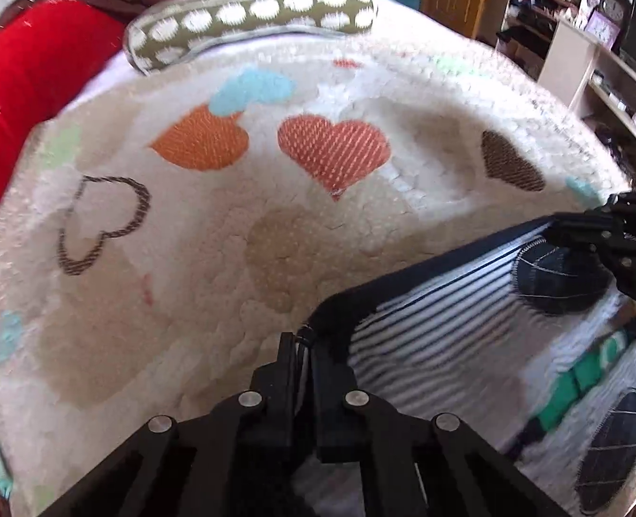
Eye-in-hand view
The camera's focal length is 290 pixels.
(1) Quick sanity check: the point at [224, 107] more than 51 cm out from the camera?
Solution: No
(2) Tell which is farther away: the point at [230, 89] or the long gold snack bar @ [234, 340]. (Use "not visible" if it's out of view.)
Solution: not visible
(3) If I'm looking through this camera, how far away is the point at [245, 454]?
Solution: 6.0 cm
